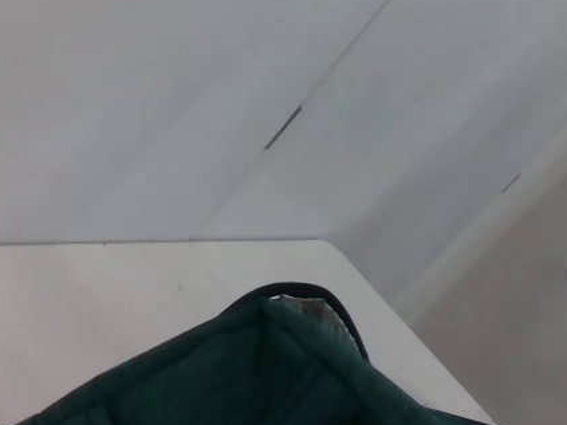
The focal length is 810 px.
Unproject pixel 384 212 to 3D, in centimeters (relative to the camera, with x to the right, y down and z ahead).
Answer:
(11.9, 0.0, 96.1)

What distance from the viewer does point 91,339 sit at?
1.638 ft

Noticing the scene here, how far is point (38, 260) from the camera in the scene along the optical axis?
52.1 cm

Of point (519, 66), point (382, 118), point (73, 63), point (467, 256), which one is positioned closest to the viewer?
point (73, 63)

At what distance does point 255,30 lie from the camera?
0.50 m

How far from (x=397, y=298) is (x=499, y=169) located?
34.4cm

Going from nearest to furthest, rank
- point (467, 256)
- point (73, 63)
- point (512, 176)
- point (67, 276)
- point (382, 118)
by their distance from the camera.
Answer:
1. point (73, 63)
2. point (67, 276)
3. point (382, 118)
4. point (512, 176)
5. point (467, 256)

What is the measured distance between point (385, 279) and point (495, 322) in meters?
0.50

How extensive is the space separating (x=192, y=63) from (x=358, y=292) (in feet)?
1.38

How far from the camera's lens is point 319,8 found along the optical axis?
52.8 centimetres

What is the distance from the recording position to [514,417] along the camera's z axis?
161.5 centimetres

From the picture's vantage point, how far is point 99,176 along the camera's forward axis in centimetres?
51.5

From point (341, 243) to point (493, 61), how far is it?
271 millimetres

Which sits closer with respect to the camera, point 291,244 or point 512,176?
point 291,244

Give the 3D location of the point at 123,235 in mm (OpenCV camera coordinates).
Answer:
(-115, 17, 595)

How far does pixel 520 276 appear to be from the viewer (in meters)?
1.61

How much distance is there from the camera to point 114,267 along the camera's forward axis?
1.880ft

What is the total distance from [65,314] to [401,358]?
391mm

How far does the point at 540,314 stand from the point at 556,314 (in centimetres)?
3.1

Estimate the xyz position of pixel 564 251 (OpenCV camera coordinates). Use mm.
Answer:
(548, 76, 1574)

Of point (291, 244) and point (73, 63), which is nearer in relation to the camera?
point (73, 63)

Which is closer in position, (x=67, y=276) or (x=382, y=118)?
(x=67, y=276)

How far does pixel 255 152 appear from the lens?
62.7cm
